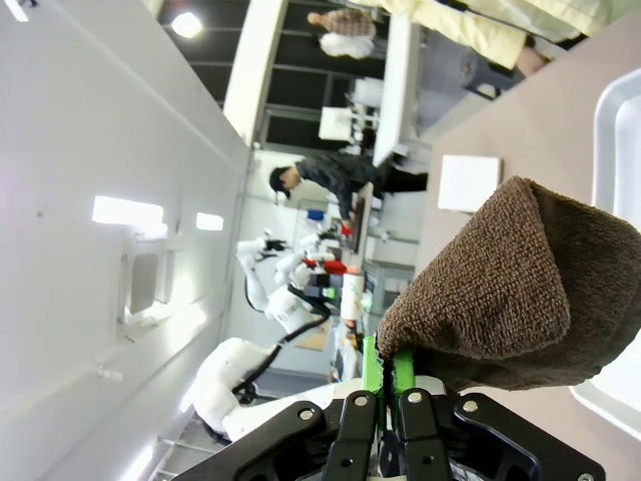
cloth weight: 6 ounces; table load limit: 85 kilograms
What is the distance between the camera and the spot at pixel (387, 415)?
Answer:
0.11m
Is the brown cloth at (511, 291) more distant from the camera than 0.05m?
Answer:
Yes
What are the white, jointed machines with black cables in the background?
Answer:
Robot arms
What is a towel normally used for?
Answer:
Drying or wiping things
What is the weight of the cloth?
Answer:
6 ounces
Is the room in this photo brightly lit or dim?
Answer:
The room is brightly lit, with some glare from the ceiling lights.
